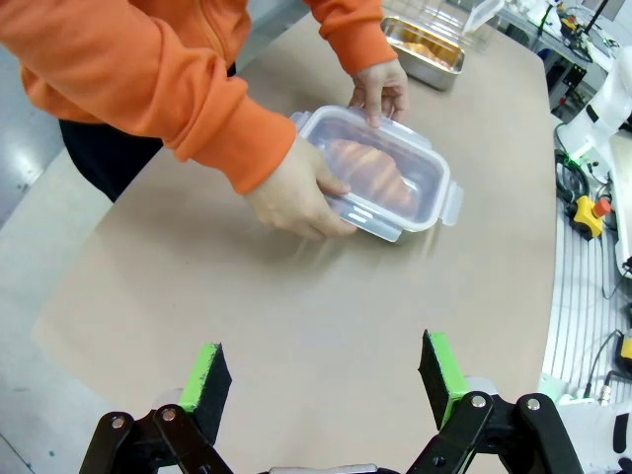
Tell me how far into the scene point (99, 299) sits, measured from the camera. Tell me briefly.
34.4 centimetres, roughly.

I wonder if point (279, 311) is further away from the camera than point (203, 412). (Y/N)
Y

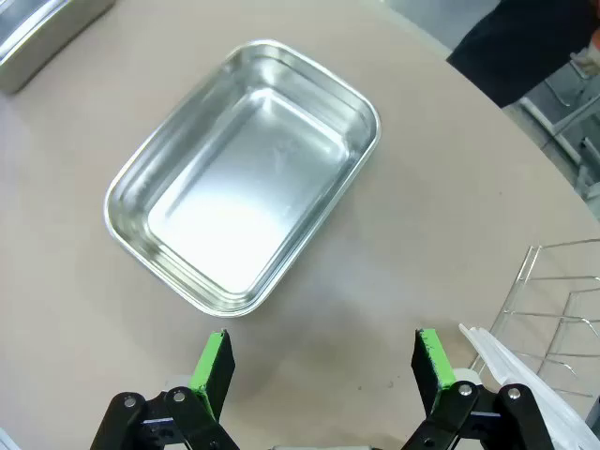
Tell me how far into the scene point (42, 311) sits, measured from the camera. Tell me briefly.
24.3 centimetres, roughly.

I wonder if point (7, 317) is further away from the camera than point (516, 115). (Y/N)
N

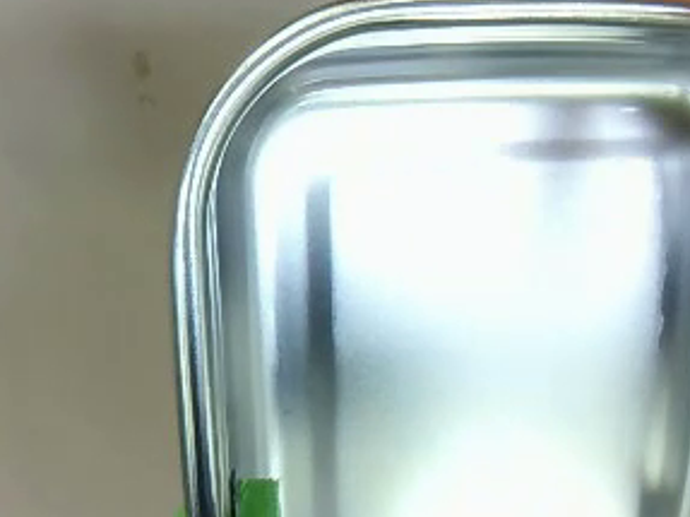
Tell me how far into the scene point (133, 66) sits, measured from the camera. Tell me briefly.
31.0 centimetres, roughly.

